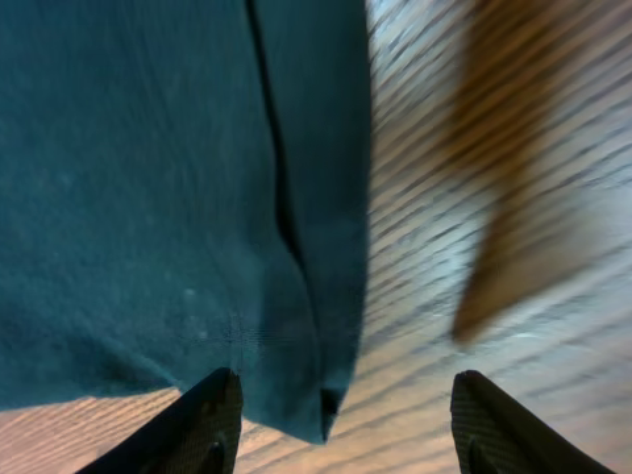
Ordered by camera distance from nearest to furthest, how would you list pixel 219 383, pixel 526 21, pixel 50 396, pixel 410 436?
pixel 526 21
pixel 219 383
pixel 410 436
pixel 50 396

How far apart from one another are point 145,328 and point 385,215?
0.268ft

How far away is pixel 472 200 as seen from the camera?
81 mm

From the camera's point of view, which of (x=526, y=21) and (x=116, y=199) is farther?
(x=116, y=199)

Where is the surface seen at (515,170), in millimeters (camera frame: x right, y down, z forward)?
(37, -12, 76)

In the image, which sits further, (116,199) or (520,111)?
(116,199)

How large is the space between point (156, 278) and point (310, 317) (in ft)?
0.14

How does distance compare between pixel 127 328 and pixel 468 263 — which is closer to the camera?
pixel 468 263

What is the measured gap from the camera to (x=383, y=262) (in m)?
0.10

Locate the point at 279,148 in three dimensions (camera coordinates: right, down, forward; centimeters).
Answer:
(-0.7, -1.8, 8.5)

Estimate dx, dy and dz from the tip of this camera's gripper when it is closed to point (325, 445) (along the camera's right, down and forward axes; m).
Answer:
(-0.003, 0.036, 0.049)

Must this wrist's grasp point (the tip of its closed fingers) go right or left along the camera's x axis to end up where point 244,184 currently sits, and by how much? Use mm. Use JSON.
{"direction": "left", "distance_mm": 21}

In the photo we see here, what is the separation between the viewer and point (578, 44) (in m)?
0.06

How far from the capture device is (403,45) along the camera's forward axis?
70 millimetres

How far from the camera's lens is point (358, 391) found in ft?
0.40

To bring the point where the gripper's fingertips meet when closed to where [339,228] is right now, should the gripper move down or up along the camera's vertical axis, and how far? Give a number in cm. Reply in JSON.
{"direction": "up", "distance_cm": 3.6}

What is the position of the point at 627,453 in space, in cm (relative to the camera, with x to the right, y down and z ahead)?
(8.4, 5.8, 10.9)

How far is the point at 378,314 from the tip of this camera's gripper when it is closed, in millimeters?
20

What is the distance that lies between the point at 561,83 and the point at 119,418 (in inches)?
7.22

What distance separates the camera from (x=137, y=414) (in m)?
0.17

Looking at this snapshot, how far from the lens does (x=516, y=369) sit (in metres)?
0.10

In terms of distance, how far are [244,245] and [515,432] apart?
0.217 ft

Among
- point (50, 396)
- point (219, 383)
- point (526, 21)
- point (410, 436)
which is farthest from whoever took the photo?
point (50, 396)

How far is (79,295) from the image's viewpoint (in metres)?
0.13

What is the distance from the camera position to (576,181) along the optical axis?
2.90 inches

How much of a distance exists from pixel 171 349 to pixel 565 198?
11.2cm
